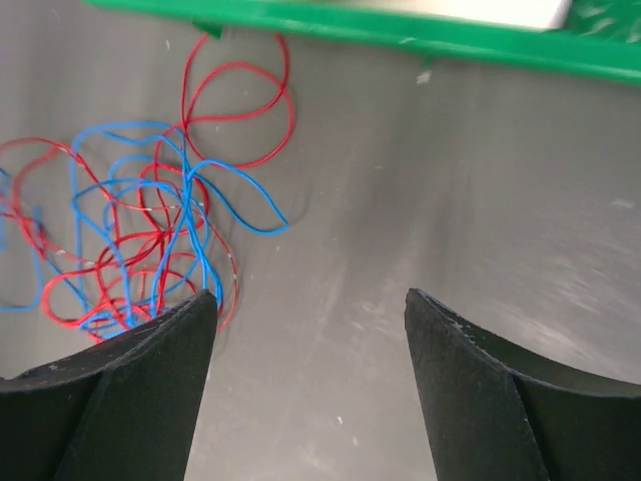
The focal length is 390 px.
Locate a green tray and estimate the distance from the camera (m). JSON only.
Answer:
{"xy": [401, 39], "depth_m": 0.147}

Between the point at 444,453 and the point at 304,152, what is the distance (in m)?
0.17

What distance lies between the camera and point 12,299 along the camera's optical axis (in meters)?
0.35

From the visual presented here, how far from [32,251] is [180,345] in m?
0.31

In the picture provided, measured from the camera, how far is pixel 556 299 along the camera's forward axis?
197 mm

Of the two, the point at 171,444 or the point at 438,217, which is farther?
the point at 438,217

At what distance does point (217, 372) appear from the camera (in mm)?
281

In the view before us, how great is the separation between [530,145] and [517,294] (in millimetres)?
75

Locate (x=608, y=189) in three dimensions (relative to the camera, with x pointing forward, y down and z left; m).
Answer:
(0.182, -0.025, -0.135)

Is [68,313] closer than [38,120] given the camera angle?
No

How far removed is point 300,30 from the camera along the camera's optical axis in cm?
16.1

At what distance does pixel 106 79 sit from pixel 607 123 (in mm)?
306

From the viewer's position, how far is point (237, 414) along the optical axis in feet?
0.92

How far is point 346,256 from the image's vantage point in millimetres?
233

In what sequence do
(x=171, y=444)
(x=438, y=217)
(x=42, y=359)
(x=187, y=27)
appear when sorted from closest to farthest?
(x=171, y=444) → (x=438, y=217) → (x=187, y=27) → (x=42, y=359)

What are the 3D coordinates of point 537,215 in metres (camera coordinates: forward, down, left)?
(0.195, -0.014, -0.108)

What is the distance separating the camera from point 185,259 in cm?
27.5

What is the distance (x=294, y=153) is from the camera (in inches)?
9.24
